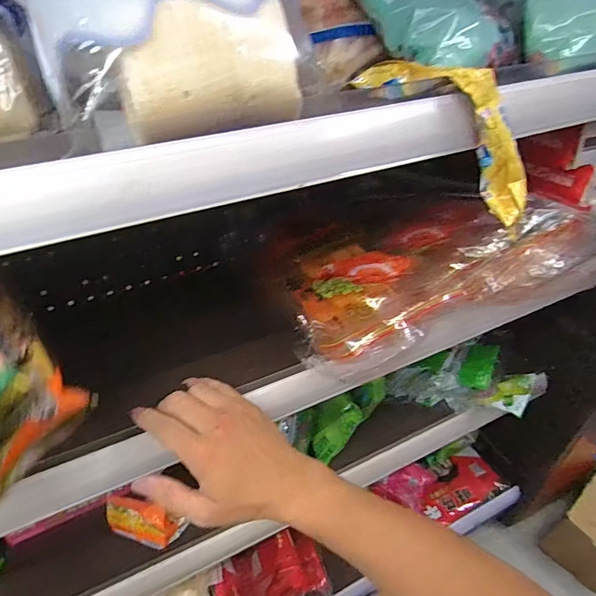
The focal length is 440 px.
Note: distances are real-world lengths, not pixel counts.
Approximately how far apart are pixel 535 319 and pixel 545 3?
583 millimetres

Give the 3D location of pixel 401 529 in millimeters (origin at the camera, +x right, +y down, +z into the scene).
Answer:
(83, 189, 357)

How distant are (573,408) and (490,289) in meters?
0.570

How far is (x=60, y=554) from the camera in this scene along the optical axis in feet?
1.802

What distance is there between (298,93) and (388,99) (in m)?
0.123

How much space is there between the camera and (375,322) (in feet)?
1.421

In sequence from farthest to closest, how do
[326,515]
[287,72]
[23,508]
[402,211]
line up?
[402,211] > [23,508] > [326,515] > [287,72]

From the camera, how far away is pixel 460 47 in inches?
15.60

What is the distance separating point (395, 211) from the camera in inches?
21.52

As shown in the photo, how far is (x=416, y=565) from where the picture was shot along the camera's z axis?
1.138ft

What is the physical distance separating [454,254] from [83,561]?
0.605 m

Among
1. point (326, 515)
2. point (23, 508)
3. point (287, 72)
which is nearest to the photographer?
point (287, 72)

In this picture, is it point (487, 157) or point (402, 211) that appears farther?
point (402, 211)

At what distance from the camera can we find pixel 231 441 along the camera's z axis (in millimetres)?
345

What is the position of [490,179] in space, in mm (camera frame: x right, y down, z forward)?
(154, -95, 371)

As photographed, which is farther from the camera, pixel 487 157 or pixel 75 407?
pixel 487 157

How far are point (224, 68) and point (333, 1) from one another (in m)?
0.224

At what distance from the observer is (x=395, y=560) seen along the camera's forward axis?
0.349 m

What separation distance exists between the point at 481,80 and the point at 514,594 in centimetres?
38.9

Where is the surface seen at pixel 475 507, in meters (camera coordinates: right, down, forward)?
(0.373, 0.445, 0.938)

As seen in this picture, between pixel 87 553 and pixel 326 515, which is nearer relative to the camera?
pixel 326 515

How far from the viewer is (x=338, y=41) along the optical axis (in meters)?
0.424

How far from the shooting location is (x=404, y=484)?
2.898ft
